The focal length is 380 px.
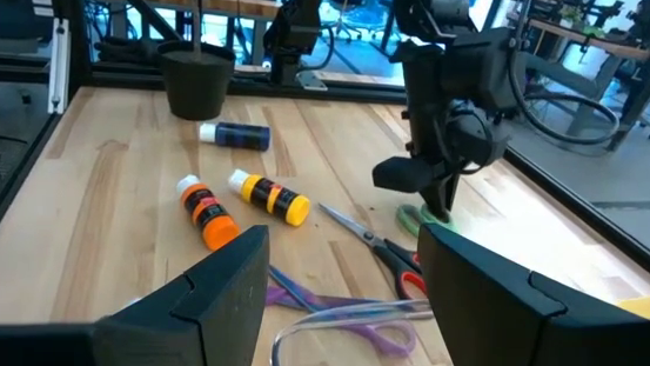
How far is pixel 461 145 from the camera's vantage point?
0.43 meters

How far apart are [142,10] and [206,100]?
182 mm

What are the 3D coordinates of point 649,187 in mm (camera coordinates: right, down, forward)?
(2404, 34, 2873)

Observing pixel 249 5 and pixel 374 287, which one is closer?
pixel 374 287

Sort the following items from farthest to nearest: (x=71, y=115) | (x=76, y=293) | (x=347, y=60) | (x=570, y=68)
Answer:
1. (x=347, y=60)
2. (x=570, y=68)
3. (x=71, y=115)
4. (x=76, y=293)

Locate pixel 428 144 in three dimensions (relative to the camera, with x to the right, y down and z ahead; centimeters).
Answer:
(11.9, -4.5, 44.5)

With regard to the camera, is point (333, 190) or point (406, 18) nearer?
point (406, 18)

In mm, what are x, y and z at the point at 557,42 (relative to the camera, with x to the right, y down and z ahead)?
(2048, -1232, 3391)

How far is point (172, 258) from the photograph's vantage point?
1.191 ft

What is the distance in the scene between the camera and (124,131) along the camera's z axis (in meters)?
0.54

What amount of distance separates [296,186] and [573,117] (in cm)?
367.5

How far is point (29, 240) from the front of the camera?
1.134ft

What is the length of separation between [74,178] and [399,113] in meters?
0.59

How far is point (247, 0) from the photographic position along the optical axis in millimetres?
1531

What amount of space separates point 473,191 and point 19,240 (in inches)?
21.86

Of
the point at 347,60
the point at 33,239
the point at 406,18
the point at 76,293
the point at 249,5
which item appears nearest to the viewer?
the point at 76,293

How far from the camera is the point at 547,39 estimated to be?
3.45 m

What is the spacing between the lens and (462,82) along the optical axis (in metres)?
0.38

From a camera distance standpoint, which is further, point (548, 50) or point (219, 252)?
point (548, 50)

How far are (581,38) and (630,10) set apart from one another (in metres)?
0.85

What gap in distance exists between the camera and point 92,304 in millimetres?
305

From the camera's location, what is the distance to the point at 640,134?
383.8 centimetres
